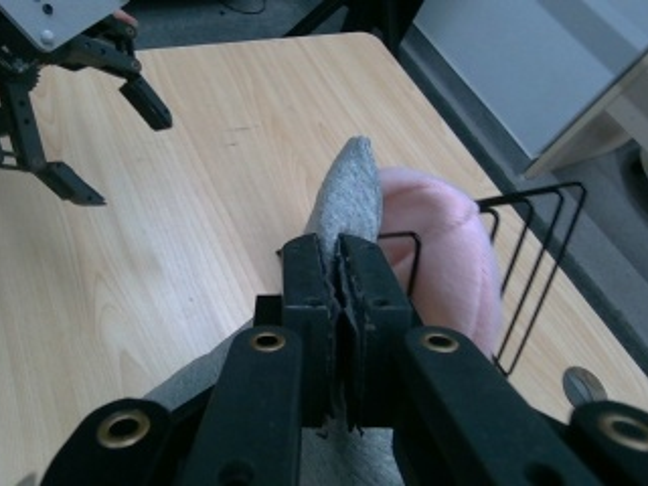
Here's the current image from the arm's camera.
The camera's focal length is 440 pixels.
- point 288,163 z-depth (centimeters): 48.7
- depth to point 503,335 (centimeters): 45.3
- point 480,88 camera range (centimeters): 158.5
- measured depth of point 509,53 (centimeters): 146.3
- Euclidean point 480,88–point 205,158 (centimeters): 139.1
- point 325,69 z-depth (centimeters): 59.3
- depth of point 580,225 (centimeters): 149.9
